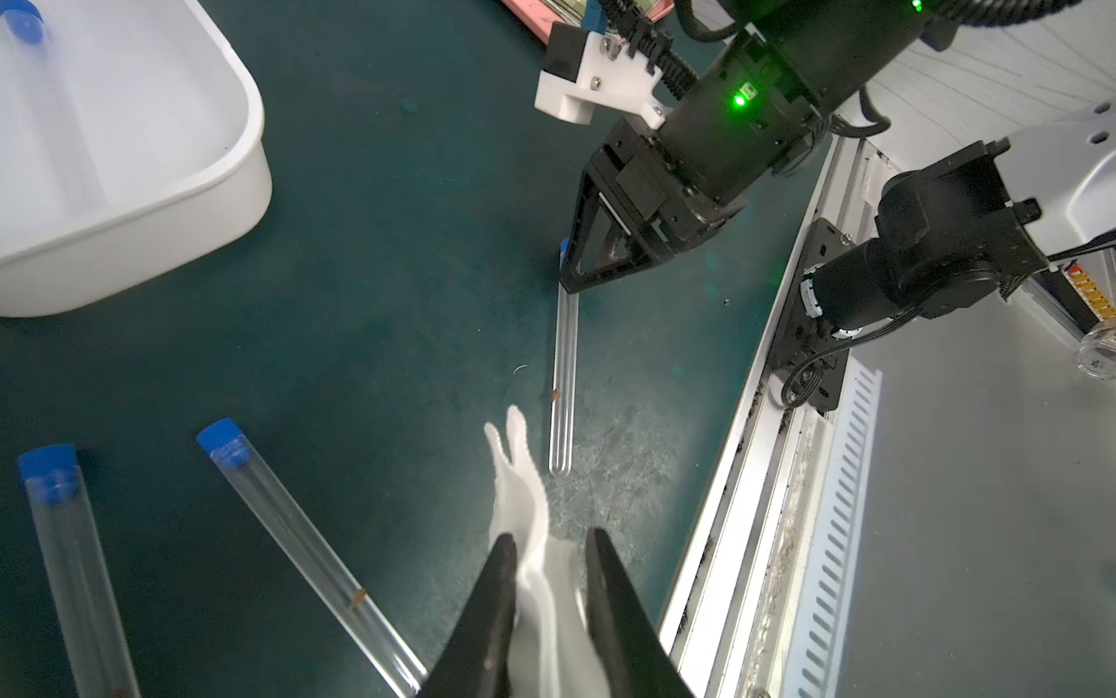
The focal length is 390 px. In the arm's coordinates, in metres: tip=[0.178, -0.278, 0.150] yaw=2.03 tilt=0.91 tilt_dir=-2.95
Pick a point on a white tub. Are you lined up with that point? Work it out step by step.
White tub: at (164, 95)
Going straight down, the gripper lands at: (552, 558)
Error right in the image ≈ -0.206 m
Error up in the image ≈ 0.231 m
Image right, in the arm's axes = (cos(yaw), sin(yaw)) = (cos(2.03), sin(2.03)) = (-0.443, 0.896)
Image up, in the arm's axes = (-sin(yaw), cos(yaw)) = (-0.896, -0.443)
Move = error right × image right + error up × image up = -0.206 × (-0.443, 0.896) + 0.231 × (-0.896, -0.443) = (-0.116, -0.287) m
Goal = tip + move = (0.178, -0.278) + (-0.116, -0.287) = (0.062, -0.565) m
Distance to move = √((-0.116)² + (-0.287)²) = 0.310 m
Lined up (within 0.02 m)? 0.310 ≥ 0.02, so no
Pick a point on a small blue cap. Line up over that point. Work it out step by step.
Small blue cap: at (222, 442)
Going straight down, the gripper lands at: (552, 558)
Error right in the image ≈ -0.123 m
Error up in the image ≈ 0.038 m
Image right, in the arm's axes = (cos(yaw), sin(yaw)) = (cos(2.03), sin(2.03)) = (-0.443, 0.896)
Image up, in the arm's axes = (-sin(yaw), cos(yaw)) = (-0.896, -0.443)
Move = error right × image right + error up × image up = -0.123 × (-0.443, 0.896) + 0.038 × (-0.896, -0.443) = (0.020, -0.127) m
Goal = tip + move = (0.178, -0.278) + (0.020, -0.127) = (0.198, -0.405) m
Distance to move = √(0.020² + (-0.127)²) = 0.129 m
Lined up before moving (within 0.02 m)? 0.129 ≥ 0.02, so no
